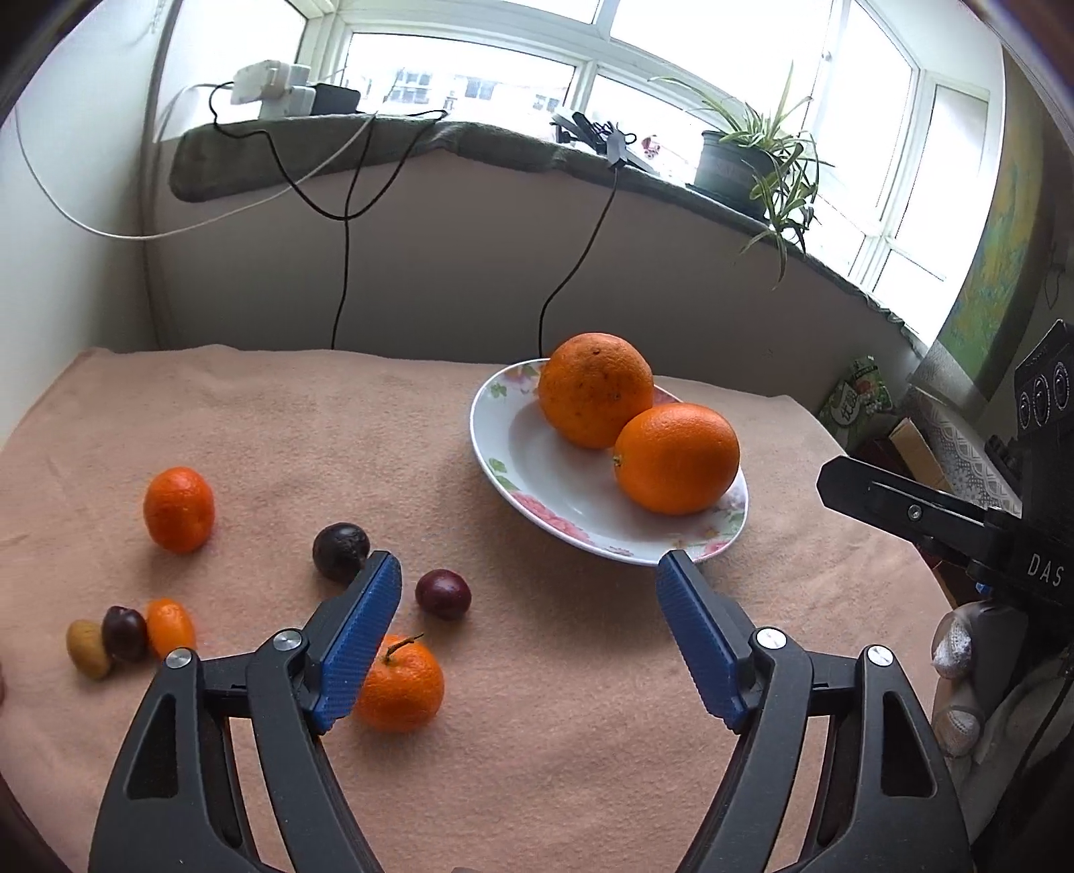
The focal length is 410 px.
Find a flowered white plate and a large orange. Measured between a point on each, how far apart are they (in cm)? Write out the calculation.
Flowered white plate: at (564, 486), depth ≈ 24.2 cm
Large orange: at (595, 383), depth ≈ 23.5 cm
Offset in the image plane ≈ 6.2 cm
Depth offset = 24.2 - 23.5 = 0.7 cm
Distance = √(offset in the image plane² + depth offset²) = √(6.2² + 0.7²) = 6.2 cm
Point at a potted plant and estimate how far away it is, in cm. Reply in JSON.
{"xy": [780, 186], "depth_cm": 33.5}
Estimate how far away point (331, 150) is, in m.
0.28
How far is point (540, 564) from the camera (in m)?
0.20
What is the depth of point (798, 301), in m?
0.54
